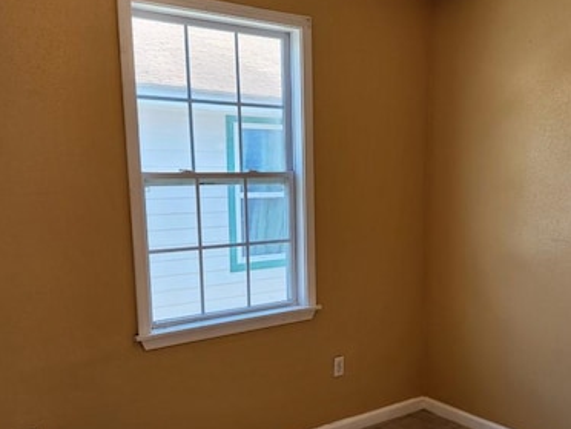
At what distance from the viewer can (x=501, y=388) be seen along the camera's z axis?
317cm

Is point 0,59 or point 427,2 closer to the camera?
point 0,59

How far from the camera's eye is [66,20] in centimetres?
252

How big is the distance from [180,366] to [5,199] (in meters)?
0.99

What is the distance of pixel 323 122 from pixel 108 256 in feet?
3.97

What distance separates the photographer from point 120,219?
8.69ft

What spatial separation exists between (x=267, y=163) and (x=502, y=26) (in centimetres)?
134

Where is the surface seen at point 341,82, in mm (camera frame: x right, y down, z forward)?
(286, -654, 3198)

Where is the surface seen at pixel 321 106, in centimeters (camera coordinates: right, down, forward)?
(18, -52, 314)

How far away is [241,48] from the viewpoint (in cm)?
299

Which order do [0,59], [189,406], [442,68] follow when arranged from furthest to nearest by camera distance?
[442,68]
[189,406]
[0,59]

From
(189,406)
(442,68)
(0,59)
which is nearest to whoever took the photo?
(0,59)

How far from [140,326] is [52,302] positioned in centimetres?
35

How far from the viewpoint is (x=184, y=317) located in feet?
9.44

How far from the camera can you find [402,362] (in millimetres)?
3569

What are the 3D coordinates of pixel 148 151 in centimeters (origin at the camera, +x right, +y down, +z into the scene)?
(-56, -26, 276)

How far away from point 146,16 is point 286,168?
896 mm

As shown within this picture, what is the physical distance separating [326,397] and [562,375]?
4.00 ft

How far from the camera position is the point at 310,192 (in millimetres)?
3124

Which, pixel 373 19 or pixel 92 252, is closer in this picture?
pixel 92 252

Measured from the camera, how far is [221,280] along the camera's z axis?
9.77 ft

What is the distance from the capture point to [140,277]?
2682 mm

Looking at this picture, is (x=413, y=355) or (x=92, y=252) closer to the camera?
(x=92, y=252)
